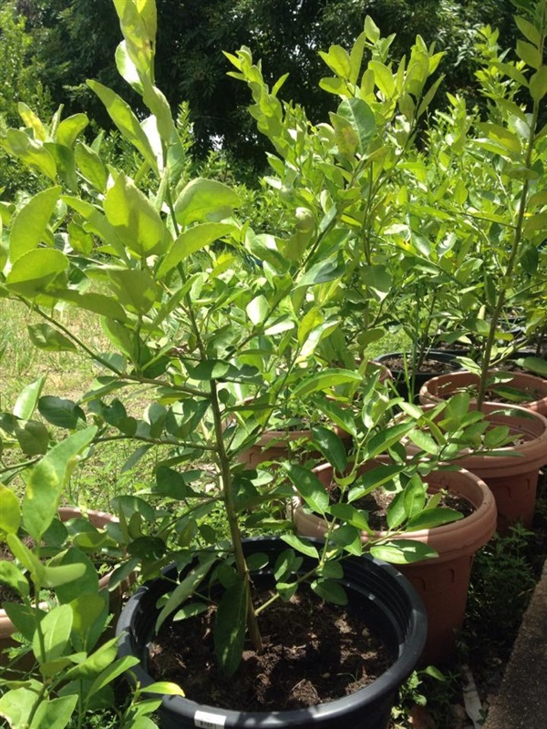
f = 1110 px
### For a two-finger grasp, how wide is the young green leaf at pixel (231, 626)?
~0.04m

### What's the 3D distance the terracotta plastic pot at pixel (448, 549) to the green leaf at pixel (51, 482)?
~0.90m

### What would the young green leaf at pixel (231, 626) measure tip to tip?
~0.13m

